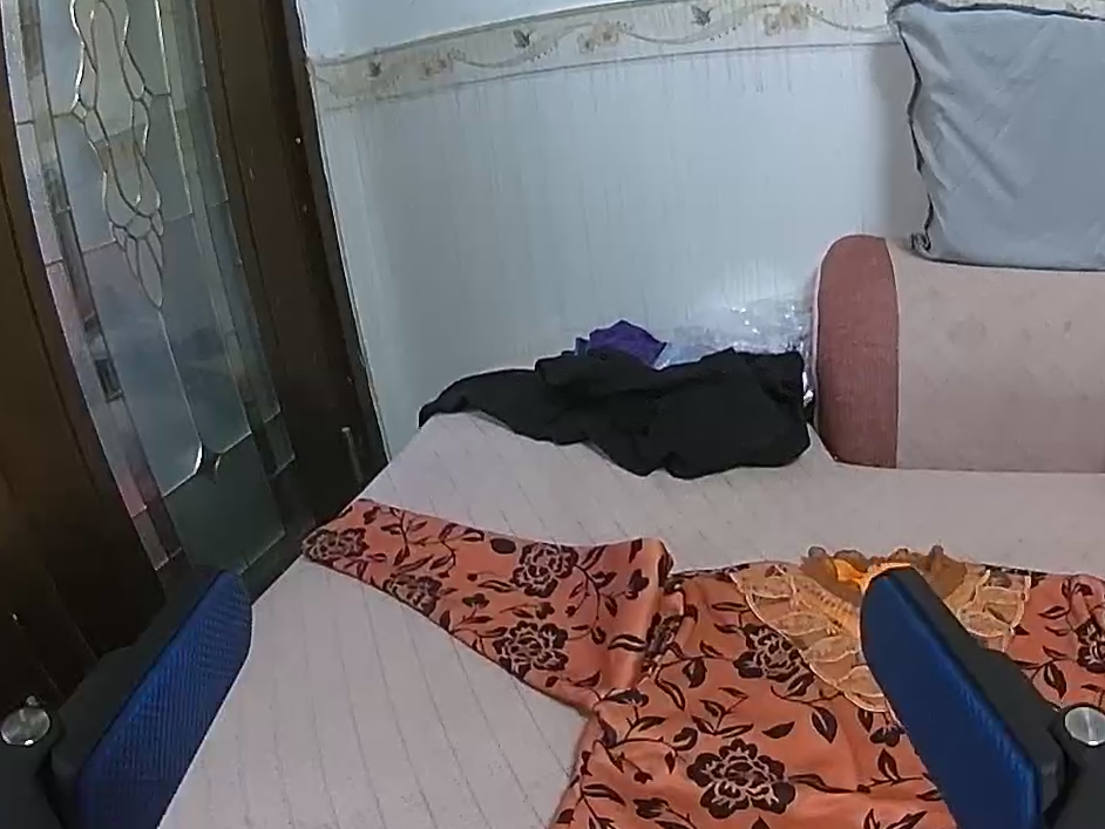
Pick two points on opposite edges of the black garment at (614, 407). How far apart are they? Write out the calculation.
Physical size ~ 13.5 cm
Opposite edges: (614, 352), (614, 461)
Size in pixels = 461 - 352 = 109 px
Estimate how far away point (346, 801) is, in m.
0.422
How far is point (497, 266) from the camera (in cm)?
125.6
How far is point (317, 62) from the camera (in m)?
1.161
